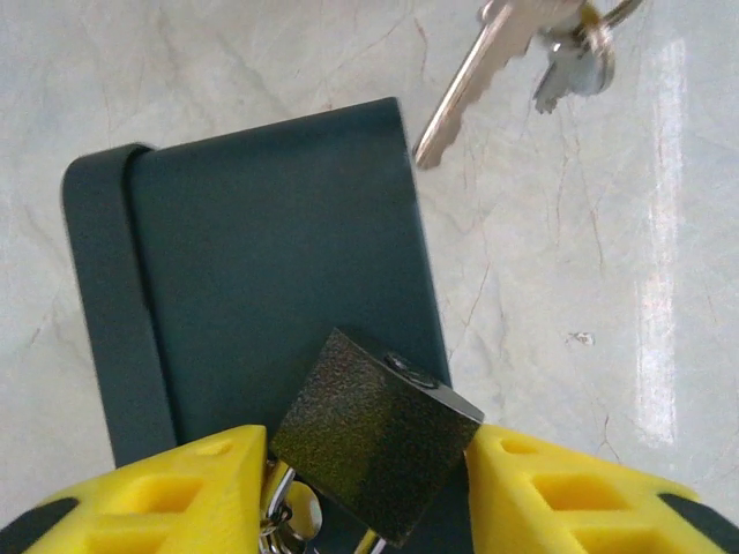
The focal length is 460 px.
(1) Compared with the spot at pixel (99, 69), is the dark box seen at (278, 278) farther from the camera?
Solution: No.
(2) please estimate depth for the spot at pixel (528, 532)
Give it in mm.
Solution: It's roughly 61 millimeters from the lens.
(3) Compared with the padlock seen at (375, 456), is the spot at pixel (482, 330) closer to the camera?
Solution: No.
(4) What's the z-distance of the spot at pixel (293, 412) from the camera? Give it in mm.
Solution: Maybe 87 millimeters.
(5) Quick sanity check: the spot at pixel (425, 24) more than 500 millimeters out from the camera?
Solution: No.
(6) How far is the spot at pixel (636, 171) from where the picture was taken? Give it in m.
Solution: 0.199 meters from the camera.
